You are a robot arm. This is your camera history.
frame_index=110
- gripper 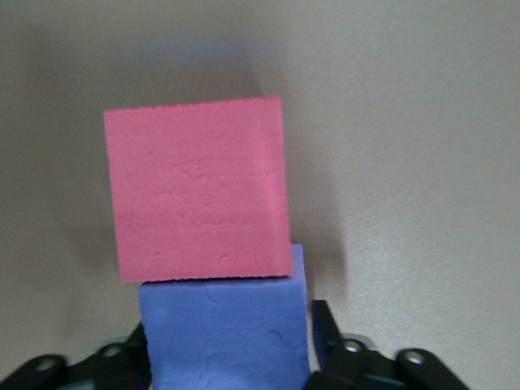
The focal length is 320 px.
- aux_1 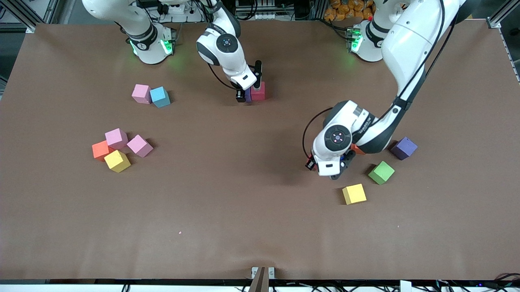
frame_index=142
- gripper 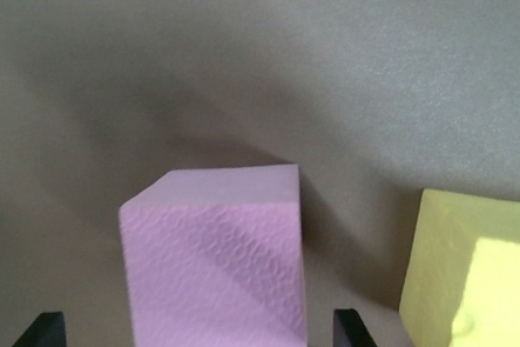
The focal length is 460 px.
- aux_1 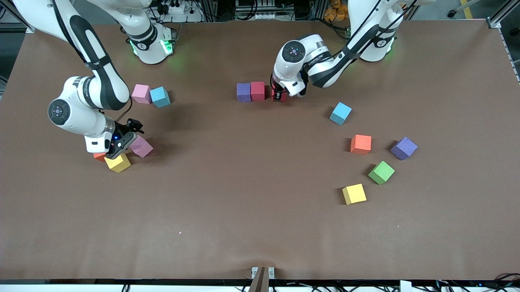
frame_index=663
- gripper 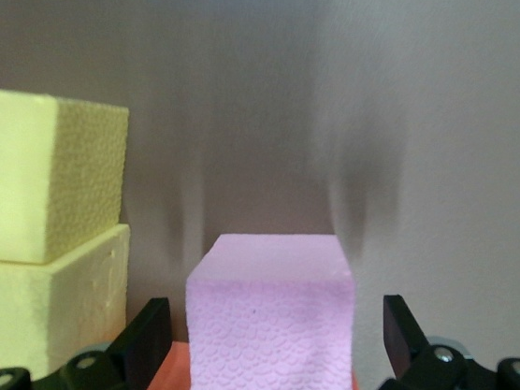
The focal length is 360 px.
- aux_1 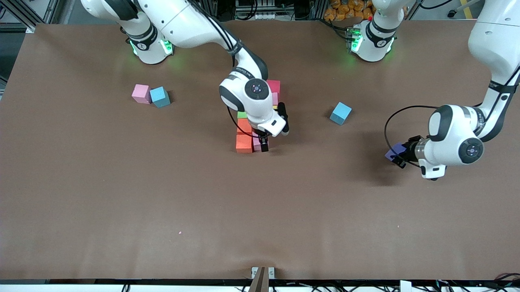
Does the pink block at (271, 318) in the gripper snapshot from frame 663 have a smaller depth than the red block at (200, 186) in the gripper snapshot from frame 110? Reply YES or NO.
NO.
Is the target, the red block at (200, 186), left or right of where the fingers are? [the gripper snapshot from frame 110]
Left.
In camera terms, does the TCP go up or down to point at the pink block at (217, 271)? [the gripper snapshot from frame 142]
Up.
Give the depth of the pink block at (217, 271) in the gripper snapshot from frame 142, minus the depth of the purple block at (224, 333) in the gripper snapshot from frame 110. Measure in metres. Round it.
0.03 meters.
